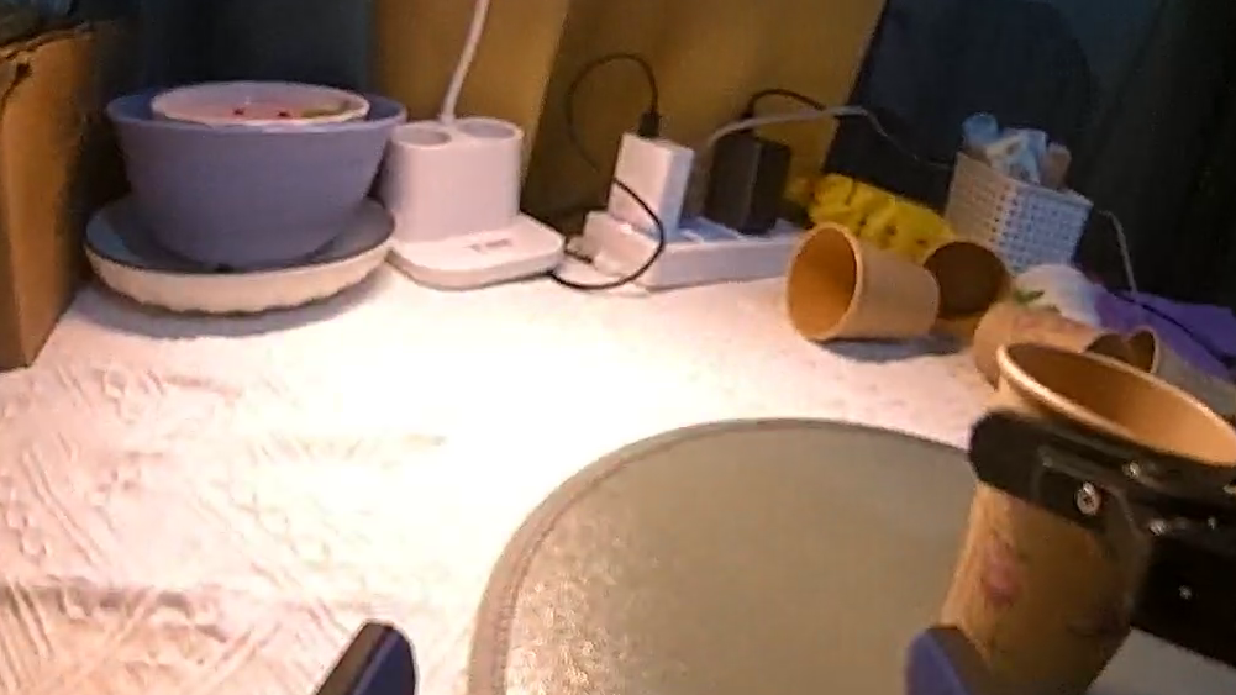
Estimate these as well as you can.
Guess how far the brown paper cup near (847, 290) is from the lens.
44.2 centimetres
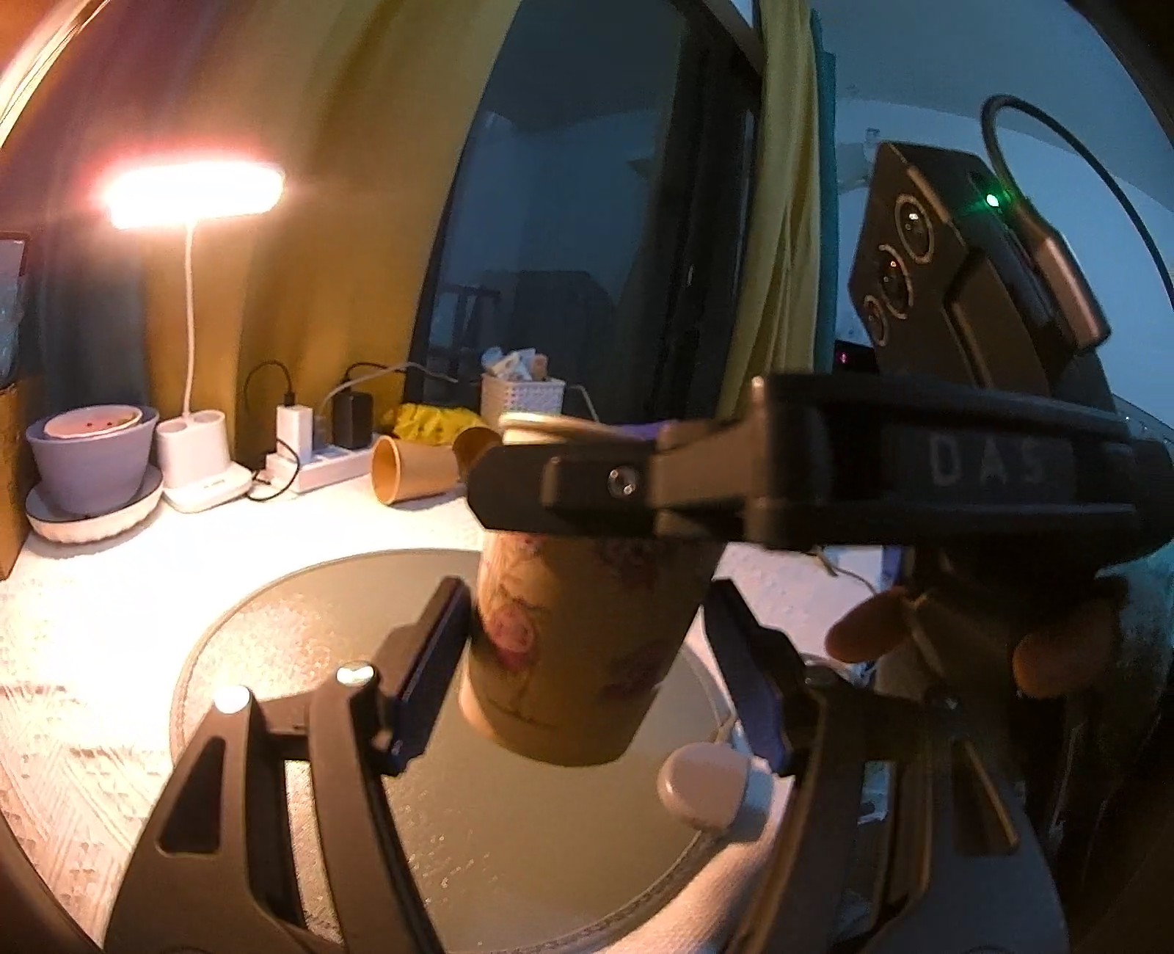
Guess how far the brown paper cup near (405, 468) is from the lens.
41.4 centimetres
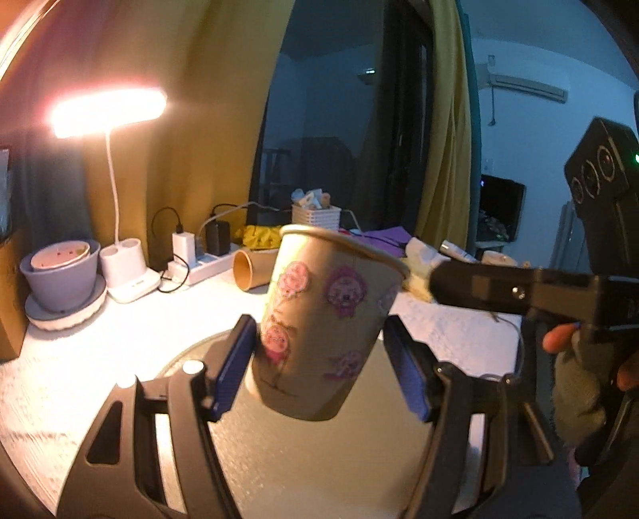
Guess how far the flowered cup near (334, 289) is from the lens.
9.2 centimetres
